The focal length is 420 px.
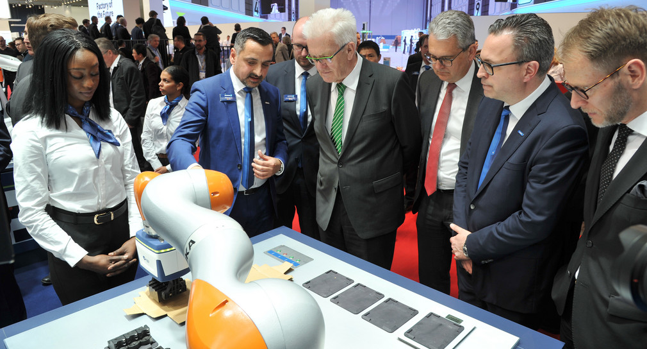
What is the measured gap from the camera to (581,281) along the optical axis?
4.73 feet

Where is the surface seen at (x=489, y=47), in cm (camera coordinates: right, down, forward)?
(71, -54, 177)

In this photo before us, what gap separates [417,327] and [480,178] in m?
0.84

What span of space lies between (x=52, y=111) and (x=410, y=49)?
11988mm

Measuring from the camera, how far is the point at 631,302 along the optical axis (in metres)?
0.58

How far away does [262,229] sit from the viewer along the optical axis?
240 cm

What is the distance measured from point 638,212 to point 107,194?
6.64 ft

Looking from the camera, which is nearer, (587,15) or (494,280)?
(587,15)

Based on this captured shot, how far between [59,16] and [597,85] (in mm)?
3423

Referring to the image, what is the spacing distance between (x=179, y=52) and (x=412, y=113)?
7.19m

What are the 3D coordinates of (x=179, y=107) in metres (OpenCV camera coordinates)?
(-1.38, -0.64, 3.99)

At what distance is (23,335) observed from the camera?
3.93 ft

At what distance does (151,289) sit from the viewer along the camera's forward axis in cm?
136

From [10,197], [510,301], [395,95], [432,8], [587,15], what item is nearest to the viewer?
[587,15]

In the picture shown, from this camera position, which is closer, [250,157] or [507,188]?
[507,188]

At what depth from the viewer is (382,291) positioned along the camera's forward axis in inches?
57.2

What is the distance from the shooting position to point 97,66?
1.82 m

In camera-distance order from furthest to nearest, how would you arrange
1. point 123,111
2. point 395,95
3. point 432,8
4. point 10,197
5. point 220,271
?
point 432,8 → point 123,111 → point 10,197 → point 395,95 → point 220,271

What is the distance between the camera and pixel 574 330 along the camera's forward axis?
1.48m

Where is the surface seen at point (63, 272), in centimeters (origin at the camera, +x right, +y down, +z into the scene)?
(-113, 43, 182)

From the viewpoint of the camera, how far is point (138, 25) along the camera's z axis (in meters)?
10.6

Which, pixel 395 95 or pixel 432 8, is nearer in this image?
pixel 395 95

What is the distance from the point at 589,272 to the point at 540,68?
815 millimetres
